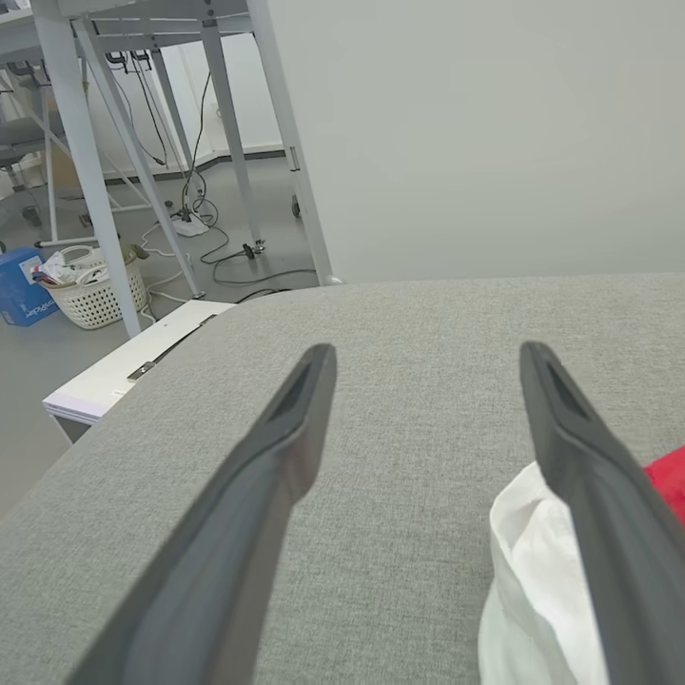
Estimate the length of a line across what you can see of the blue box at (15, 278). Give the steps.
Real span ≈ 21.4 cm
Edges: (4, 253), (34, 320)
Span in the image = √((34 − 4)² + (320 − 253)²) = 73 px
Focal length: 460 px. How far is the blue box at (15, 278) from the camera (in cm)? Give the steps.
Distance from the camera = focal length × real span / span in the image = 460 × 21.4 / 73 = 134.8 cm
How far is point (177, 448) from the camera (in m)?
0.302
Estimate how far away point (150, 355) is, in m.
0.782
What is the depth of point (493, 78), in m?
0.554
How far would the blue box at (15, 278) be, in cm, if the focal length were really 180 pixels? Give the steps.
Distance from the camera = focal length × real span / span in the image = 180 × 21.4 / 73 = 52.8 cm
